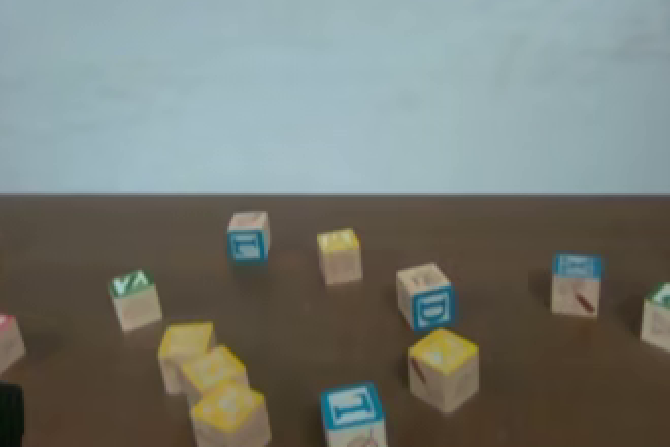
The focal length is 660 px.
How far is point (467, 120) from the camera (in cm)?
62.1
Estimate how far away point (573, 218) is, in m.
0.583
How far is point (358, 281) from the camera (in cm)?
52.1
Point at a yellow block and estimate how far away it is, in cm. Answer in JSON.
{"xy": [232, 403], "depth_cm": 36.4}
